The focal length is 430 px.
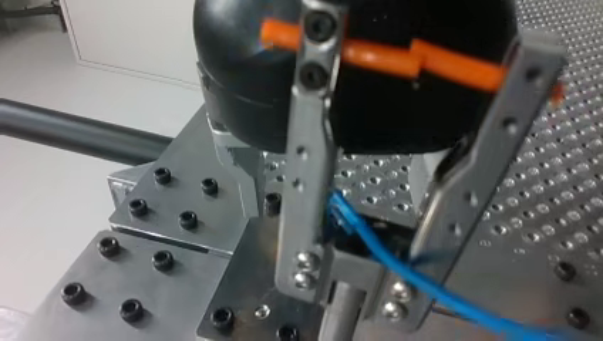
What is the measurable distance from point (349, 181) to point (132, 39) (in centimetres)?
155.4

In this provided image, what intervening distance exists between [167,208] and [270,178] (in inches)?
2.67

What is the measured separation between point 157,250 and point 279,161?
0.341ft

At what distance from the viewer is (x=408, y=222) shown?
0.265m

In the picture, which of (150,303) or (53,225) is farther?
(53,225)

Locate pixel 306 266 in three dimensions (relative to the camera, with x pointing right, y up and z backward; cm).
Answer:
(0.0, -1.7, -8.7)

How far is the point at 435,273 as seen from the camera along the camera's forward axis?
0.078 metres

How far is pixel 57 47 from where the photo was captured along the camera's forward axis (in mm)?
1817

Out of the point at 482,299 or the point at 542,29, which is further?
the point at 542,29

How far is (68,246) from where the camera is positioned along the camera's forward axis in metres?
1.131

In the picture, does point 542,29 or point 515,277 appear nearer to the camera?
point 515,277

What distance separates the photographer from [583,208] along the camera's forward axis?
0.963 feet

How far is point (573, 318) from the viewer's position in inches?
8.64

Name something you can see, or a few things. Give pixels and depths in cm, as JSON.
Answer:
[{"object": "dark block", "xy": [356, 246], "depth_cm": 8.4}, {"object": "post", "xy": [342, 316], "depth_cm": 9.5}]

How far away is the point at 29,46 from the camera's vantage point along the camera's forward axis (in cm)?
180.5

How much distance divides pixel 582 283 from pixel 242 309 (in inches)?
7.42

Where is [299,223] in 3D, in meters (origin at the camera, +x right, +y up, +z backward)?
(-0.001, -0.008, -0.081)

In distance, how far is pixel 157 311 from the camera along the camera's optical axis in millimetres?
205
